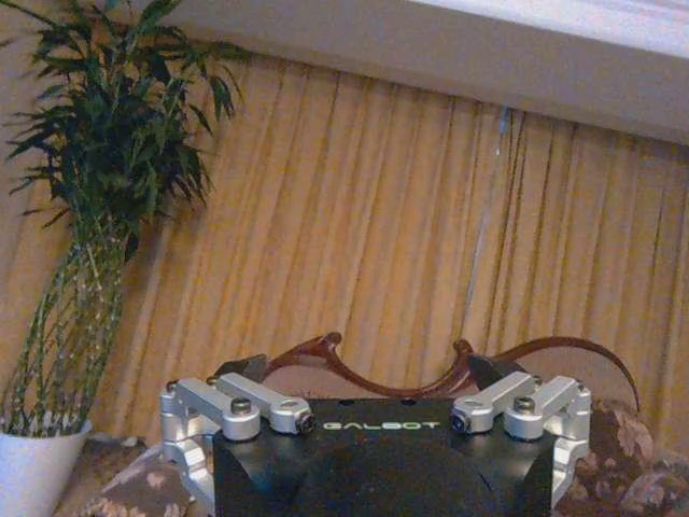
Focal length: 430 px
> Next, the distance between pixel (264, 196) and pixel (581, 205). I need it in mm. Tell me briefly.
Pixel (264, 196) and pixel (581, 205) sit about 1830 mm from each other.
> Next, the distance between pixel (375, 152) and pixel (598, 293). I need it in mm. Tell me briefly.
Pixel (375, 152) and pixel (598, 293) sit about 1506 mm from each other.
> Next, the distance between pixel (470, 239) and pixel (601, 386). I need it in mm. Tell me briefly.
Pixel (470, 239) and pixel (601, 386) sit about 968 mm from each other.
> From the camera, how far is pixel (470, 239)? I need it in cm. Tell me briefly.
Pixel (470, 239) lies at roughly 237.5 cm from the camera.
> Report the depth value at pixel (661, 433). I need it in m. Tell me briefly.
The camera sees pixel (661, 433) at a depth of 2.281 m.
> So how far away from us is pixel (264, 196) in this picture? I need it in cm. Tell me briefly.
The depth of pixel (264, 196) is 237.1 cm.
